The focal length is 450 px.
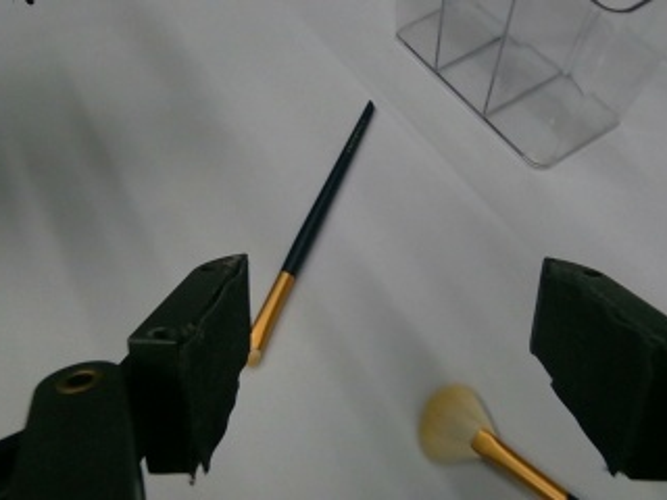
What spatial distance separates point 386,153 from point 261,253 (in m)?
0.082

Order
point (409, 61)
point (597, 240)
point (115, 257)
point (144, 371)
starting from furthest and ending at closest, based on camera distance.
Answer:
point (409, 61) → point (115, 257) → point (597, 240) → point (144, 371)

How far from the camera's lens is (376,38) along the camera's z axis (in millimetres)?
273

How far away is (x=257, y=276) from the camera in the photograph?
21.2cm

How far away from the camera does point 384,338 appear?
0.630ft

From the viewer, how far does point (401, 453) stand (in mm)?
172

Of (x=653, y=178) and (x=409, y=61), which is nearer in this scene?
(x=653, y=178)

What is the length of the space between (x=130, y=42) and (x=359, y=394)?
10.49 inches

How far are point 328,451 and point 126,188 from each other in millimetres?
169

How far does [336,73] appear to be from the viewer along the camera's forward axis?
0.264 m

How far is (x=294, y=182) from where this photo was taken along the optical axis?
0.233 m

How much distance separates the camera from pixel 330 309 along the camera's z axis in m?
0.200

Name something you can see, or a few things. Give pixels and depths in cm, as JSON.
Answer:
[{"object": "fluffy cream-tipped brush", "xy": [459, 426], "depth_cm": 16.7}]

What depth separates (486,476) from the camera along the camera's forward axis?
0.540 feet

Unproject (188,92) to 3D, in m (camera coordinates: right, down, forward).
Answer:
(-0.086, -0.093, 0.271)

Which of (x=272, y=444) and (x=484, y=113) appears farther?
(x=484, y=113)

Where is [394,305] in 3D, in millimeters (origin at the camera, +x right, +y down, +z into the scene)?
(27, 24, 198)

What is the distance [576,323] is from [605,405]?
0.050 ft
